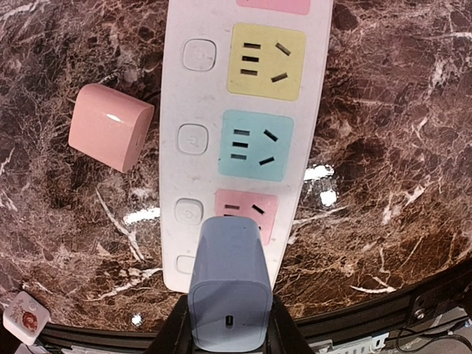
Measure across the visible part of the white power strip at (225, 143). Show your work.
Real size ≈ 7.6 cm
Endpoints: (160, 139), (310, 149)
Size in pixels = sqrt((310 - 160)^2 + (149 - 139)^2) = 150 px
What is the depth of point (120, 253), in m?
0.200
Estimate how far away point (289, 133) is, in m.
0.119
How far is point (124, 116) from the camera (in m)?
0.125
